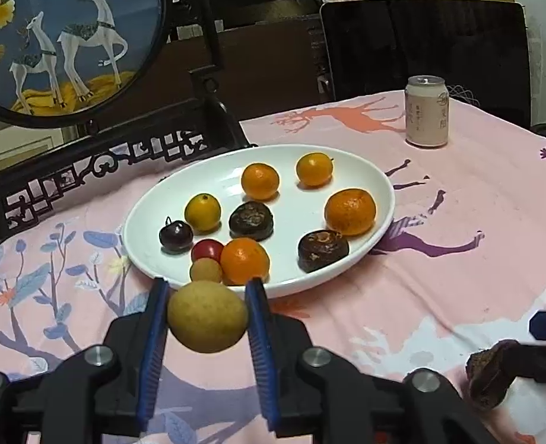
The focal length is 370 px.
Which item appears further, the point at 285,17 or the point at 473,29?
the point at 473,29

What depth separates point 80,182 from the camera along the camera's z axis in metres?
0.421

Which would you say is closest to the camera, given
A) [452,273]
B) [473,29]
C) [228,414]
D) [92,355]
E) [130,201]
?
[92,355]

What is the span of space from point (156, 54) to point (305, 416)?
1.530ft

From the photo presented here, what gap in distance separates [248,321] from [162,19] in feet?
1.438

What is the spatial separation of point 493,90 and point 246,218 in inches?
63.97

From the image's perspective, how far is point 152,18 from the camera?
400 millimetres

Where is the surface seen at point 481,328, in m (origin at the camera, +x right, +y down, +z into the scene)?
(0.151, 0.076, 0.222)

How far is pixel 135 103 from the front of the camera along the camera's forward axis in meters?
1.088

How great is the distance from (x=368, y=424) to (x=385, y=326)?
0.191 meters

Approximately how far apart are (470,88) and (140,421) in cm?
165.6

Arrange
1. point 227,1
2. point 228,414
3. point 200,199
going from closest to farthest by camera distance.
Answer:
1. point 228,414
2. point 200,199
3. point 227,1

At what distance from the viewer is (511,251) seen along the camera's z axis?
277 millimetres

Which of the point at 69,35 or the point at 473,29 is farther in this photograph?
the point at 473,29

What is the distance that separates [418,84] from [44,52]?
0.474 metres

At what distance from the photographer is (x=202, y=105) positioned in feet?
1.600

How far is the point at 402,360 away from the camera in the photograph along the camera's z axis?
214 mm

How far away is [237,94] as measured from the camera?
45.11 inches

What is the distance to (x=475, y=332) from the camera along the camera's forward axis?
220 millimetres

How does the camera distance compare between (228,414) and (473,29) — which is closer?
(228,414)

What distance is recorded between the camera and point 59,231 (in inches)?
14.97

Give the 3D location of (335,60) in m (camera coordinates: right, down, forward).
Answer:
(0.215, -0.508, 1.081)

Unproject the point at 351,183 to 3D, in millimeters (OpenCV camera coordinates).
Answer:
(84, -40, 384)
